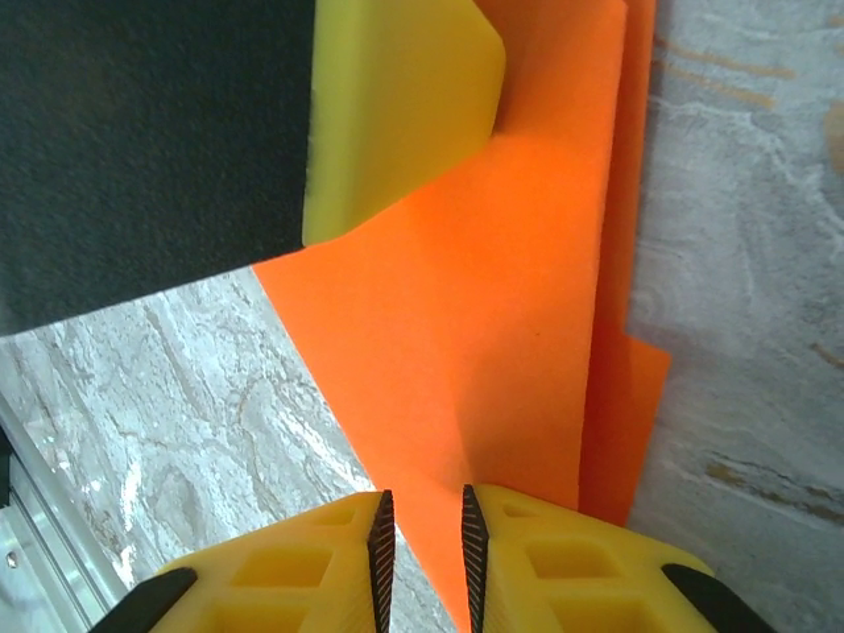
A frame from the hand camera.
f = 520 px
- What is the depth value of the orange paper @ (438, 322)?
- I'd say 101 mm.
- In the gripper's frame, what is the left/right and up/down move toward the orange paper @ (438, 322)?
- The gripper should go 2 mm to the right and 28 mm up.
